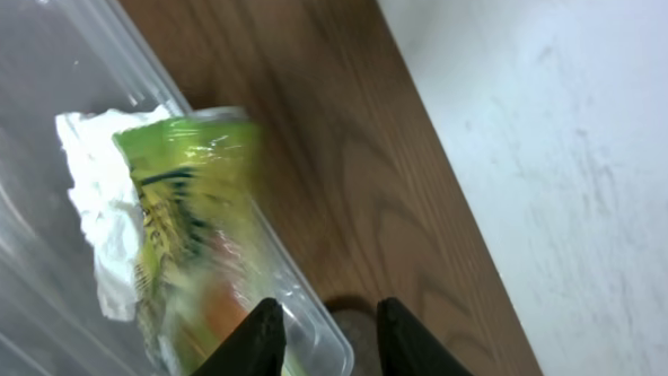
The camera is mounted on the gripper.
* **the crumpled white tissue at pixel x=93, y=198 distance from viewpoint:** 21.7 cm
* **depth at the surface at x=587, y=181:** 29.6 cm
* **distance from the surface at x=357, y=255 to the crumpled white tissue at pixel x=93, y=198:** 22.7 cm
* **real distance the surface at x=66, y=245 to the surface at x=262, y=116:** 16.3 cm
